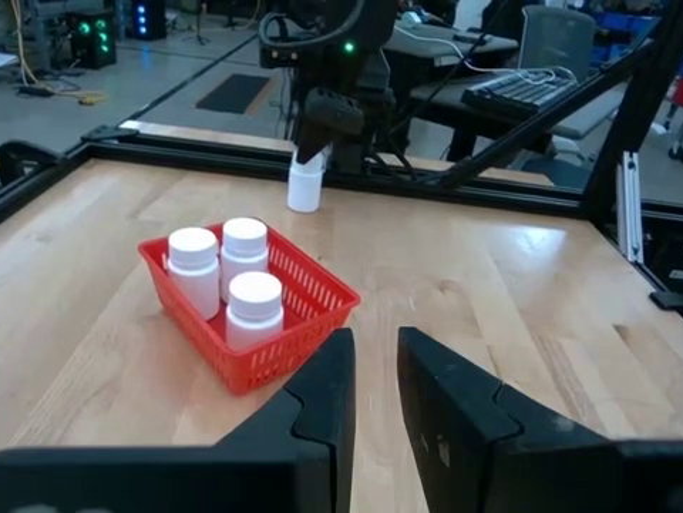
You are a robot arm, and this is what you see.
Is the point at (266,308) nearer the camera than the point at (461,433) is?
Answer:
no
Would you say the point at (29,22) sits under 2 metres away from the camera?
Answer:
no
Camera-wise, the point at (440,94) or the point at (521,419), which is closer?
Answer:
the point at (521,419)
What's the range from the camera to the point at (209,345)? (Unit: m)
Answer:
~0.324 metres
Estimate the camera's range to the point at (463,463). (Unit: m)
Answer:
~0.067 metres
